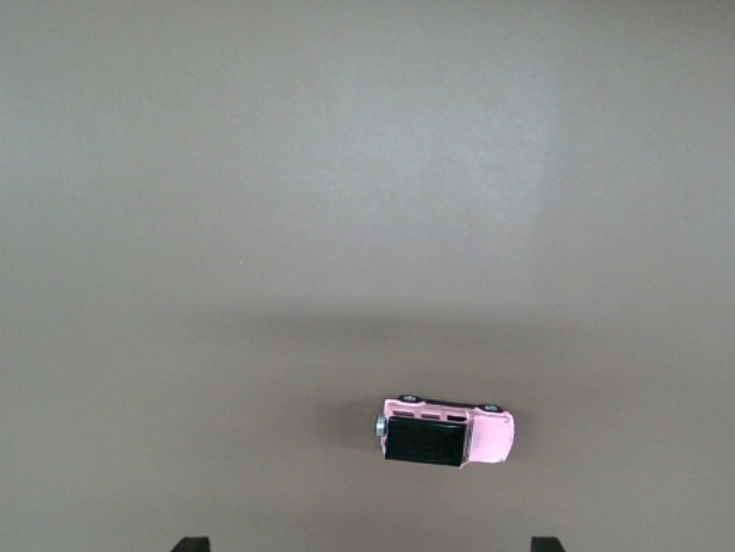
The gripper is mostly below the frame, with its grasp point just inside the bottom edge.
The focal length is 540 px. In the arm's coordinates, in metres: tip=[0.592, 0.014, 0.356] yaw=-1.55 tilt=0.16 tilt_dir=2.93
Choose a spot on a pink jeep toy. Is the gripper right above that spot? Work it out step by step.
Pink jeep toy: pixel (447, 436)
Where the gripper would land: (408, 317)
Error right in the picture ≈ 0.034 m
Error up in the picture ≈ -0.100 m
Picture right, in the arm's axes = (cos(yaw), sin(yaw)) = (cos(-1.55), sin(-1.55)) = (0.021, -1.000)
Picture up, in the arm's axes = (-sin(yaw), cos(yaw)) = (1.000, 0.021)
Move = error right · picture right + error up · picture up = 0.034 · (0.021, -1.000) + (-0.100) · (1.000, 0.021) = (-0.099, -0.036) m
Goal = tip + move = (0.592, 0.014) + (-0.099, -0.036) = (0.493, -0.022) m
Length of the move = √((-0.099)² + (-0.036)²) = 0.105 m
Lined up (within 0.02 m)? 0.105 ≥ 0.02, so no
